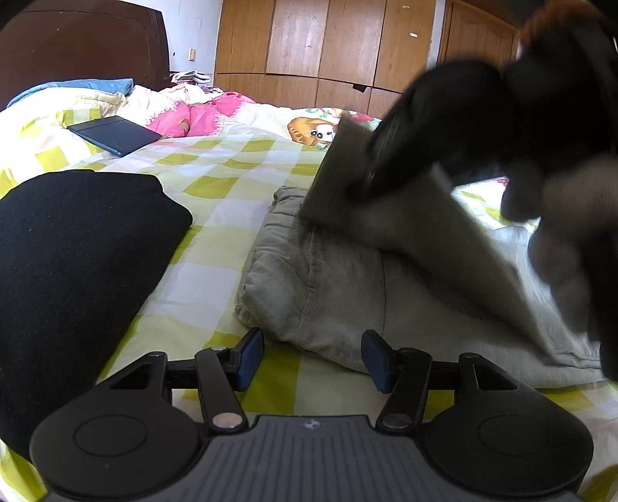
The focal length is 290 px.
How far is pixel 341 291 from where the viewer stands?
0.17 meters

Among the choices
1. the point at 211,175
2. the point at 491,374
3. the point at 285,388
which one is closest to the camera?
the point at 491,374

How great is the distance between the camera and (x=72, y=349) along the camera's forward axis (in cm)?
10.6

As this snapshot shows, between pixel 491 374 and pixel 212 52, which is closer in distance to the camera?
pixel 491 374

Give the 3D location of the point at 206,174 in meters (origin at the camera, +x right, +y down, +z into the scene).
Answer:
(-0.138, -0.125, 0.349)

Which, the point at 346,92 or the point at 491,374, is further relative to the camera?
the point at 346,92

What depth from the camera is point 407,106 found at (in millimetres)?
108

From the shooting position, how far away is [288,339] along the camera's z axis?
14.9 centimetres

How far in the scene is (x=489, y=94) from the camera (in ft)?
0.26

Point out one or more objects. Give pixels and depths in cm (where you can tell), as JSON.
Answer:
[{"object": "checked bedspread", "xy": [232, 166], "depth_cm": 39.3}, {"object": "black folded garment", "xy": [77, 247], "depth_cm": 14.8}, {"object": "headboard", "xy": [77, 43]}]

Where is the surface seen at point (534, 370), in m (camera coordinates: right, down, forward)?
(0.148, 0.067, 0.140)

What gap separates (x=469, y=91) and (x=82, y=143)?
0.57 meters

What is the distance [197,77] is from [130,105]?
88.2 centimetres

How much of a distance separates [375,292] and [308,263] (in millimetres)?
47

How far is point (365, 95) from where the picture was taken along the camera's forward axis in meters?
1.92

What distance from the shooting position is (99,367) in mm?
122

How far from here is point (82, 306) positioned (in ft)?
0.41

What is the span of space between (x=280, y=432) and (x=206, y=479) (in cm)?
2.1
